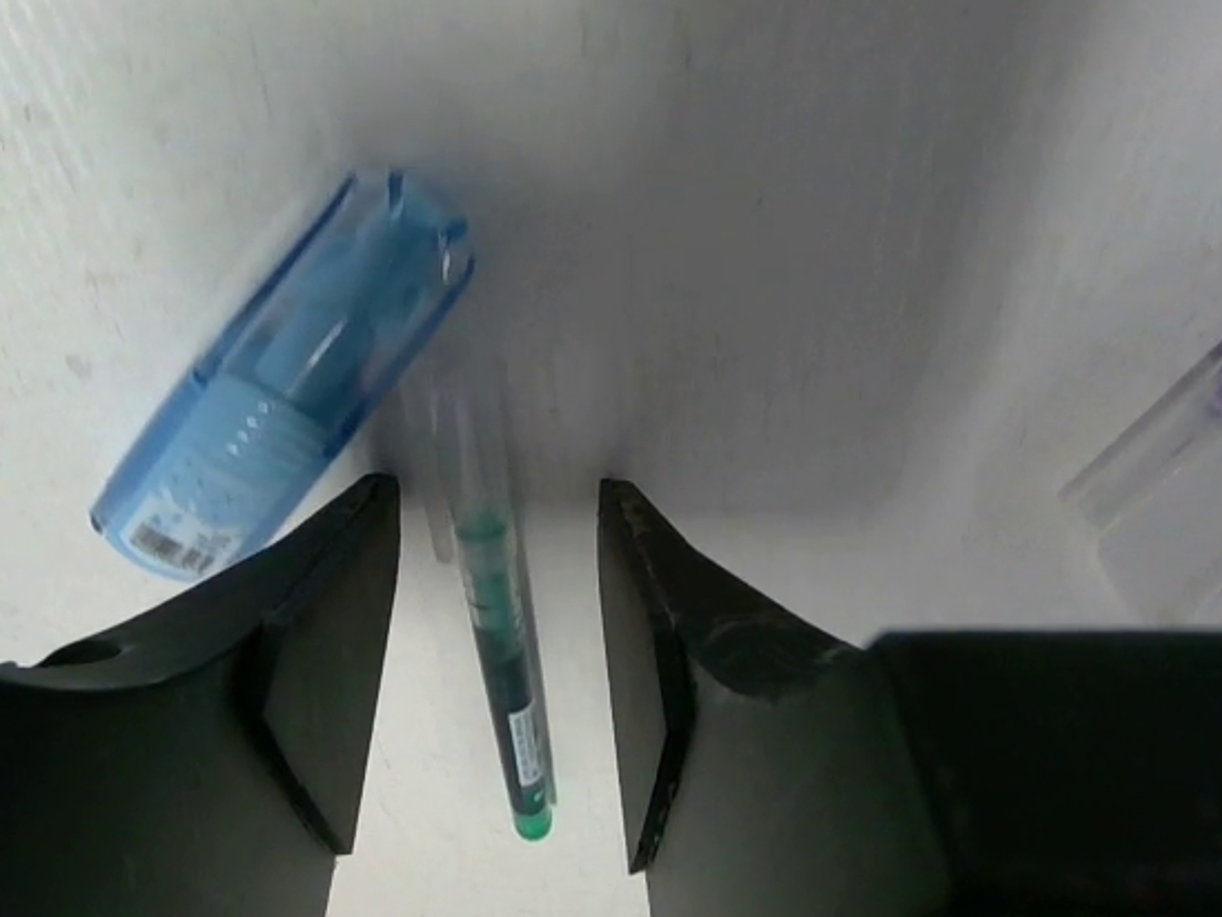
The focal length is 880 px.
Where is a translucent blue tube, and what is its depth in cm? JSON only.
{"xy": [283, 406], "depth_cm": 12.5}
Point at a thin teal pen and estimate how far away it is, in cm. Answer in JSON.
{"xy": [506, 693], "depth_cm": 17.6}
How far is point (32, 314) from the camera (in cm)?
13.2
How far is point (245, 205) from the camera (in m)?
0.119
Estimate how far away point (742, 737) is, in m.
0.047
